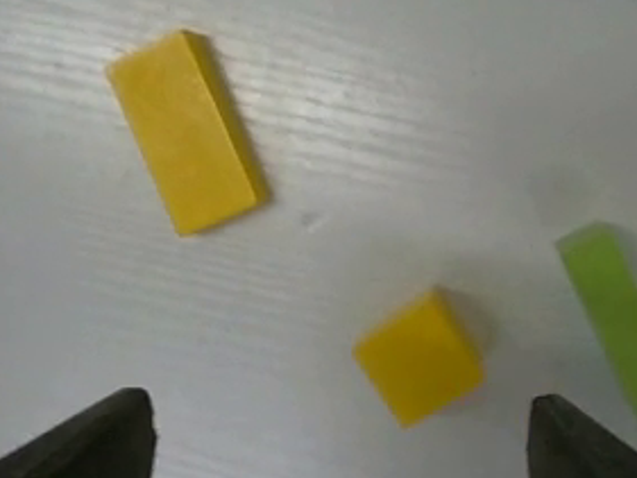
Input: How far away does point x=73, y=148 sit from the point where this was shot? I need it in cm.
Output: 26.0cm.
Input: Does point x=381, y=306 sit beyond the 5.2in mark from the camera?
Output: Yes.
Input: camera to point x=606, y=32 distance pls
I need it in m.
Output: 0.230m.
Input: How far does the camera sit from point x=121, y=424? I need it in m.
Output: 0.130m.
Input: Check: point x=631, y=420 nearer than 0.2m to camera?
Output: No.
